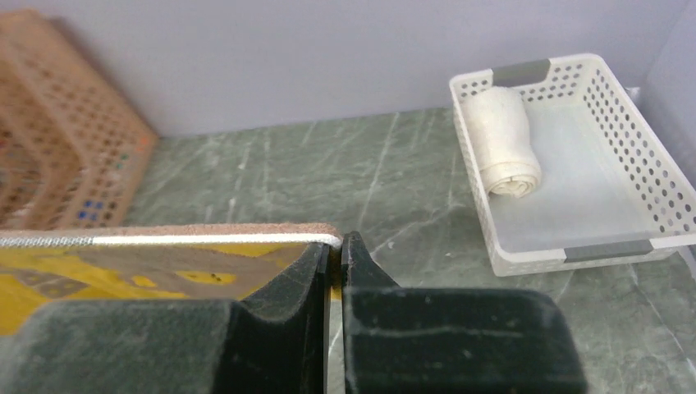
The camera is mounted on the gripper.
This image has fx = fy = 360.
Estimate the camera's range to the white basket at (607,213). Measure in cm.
44.9 centimeters or so.
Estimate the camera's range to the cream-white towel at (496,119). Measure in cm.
48.6 centimeters or so.
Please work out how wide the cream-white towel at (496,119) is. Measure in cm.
7.7 centimeters or so.
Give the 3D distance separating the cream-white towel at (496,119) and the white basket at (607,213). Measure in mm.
Best guess: 184 millimeters.
